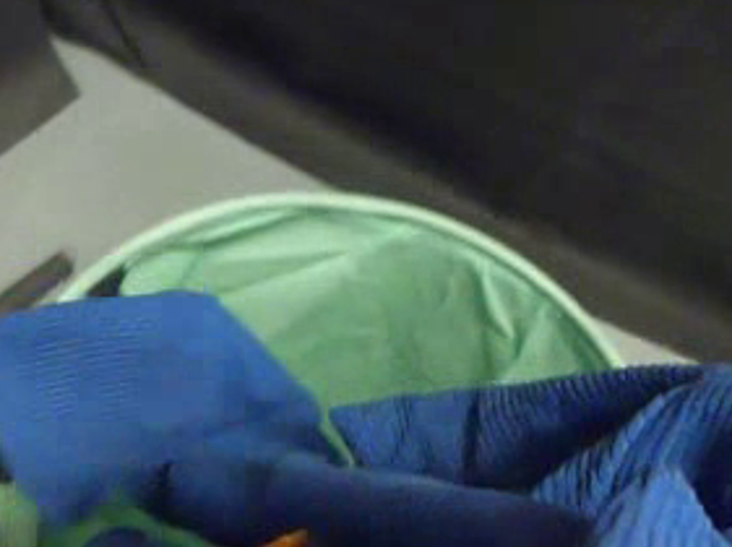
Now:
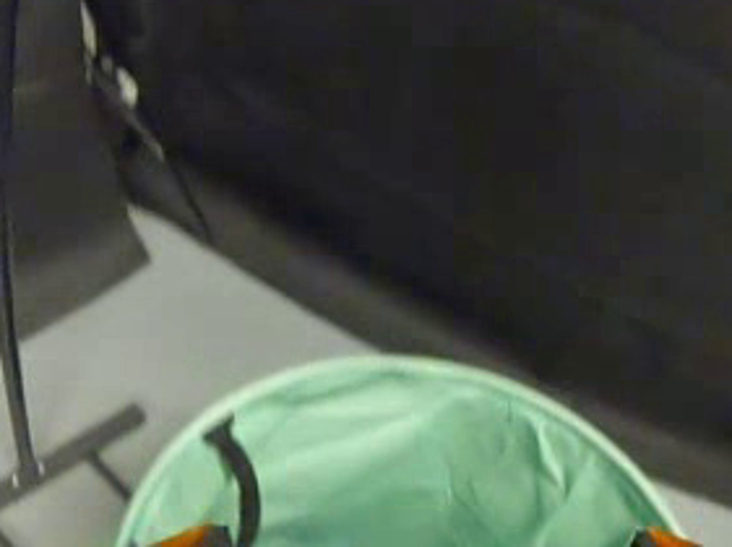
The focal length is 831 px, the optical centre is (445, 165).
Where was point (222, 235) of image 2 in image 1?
[156, 65]
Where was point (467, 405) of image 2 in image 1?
[402, 246]
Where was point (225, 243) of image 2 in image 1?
[159, 74]
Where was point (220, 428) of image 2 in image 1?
[123, 278]
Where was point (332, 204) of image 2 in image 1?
[268, 32]
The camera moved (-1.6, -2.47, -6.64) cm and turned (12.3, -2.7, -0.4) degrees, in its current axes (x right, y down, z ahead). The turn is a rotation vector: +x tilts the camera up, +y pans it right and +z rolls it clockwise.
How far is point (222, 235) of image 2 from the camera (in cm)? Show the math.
Match in image 1: (156, 65)
Lens distortion: too large to triangulate
Depth ≈ 100.0 cm
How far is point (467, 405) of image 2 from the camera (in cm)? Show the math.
Match in image 1: (402, 246)
Lens distortion: too large to triangulate
Depth ≈ 54.5 cm
